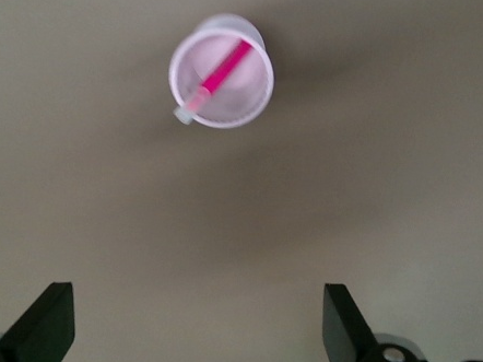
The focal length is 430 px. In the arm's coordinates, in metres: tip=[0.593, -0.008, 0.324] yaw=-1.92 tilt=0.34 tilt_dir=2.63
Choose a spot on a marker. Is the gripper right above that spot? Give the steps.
Marker: pixel (222, 72)
Spot straight below the gripper: (232, 75)
Gap right in the image ≈ -0.008 m
Gap up in the image ≈ 0.011 m
Image right, in the arm's axes = (cos(yaw), sin(yaw)) = (cos(-1.92), sin(-1.92)) = (-0.342, -0.940)
Image up, in the arm's axes = (-sin(yaw), cos(yaw)) = (0.940, -0.342)
Move = gap right × image right + gap up × image up = -0.008 × (-0.342, -0.940) + 0.011 × (0.940, -0.342) = (0.013, 0.004) m
New position = tip + move = (0.593, -0.008) + (0.013, 0.004) = (0.606, -0.004) m
Length of the move = √(0.013² + 0.004²) = 0.014 m
Lined up (within 0.02 m)? 0.014 < 0.02, so yes
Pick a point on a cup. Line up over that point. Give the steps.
Cup: pixel (248, 96)
Spot straight below the gripper: (232, 75)
Gap right in the image ≈ 0.016 m
Gap up in the image ≈ -0.018 m
Image right, in the arm's axes = (cos(yaw), sin(yaw)) = (cos(-1.92), sin(-1.92)) = (-0.342, -0.940)
Image up, in the arm's axes = (-sin(yaw), cos(yaw)) = (0.940, -0.342)
Move = gap right × image right + gap up × image up = 0.016 × (-0.342, -0.940) + (-0.018) × (0.940, -0.342) = (-0.022, -0.009) m
New position = tip + move = (0.593, -0.008) + (-0.022, -0.009) = (0.571, -0.017) m
Length of the move = √((-0.022)² + (-0.009)²) = 0.024 m
Lined up to begin with (within 0.02 m)? 0.024 ≥ 0.02, so no
